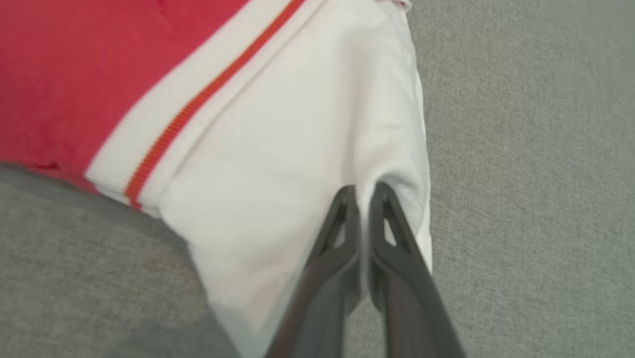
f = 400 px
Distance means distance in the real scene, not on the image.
Question: What distance is there between the spot at pixel 95,249 and the spot at pixel 88,2?
Answer: 7.4 cm.

Question: Tell me how far into the scene the spot at pixel 82,354 sits, measured from the camera.
Answer: 11.7 cm.

Question: Tell me which of the spot at pixel 492,137 and the spot at pixel 529,1 sits nearer to the lens.
Answer: The spot at pixel 492,137.

Question: What's the straight distance from the spot at pixel 492,137 over to the spot at pixel 82,354?
Answer: 18.4 cm.

Question: Estimate the camera's range to the spot at pixel 95,249.
Answer: 12.3 cm.

Question: closer to camera: the spot at pixel 495,346 or the spot at pixel 88,2?
Answer: The spot at pixel 88,2.

Question: What's the depth of the spot at pixel 24,185 in this frame?
Answer: 12.1 cm.

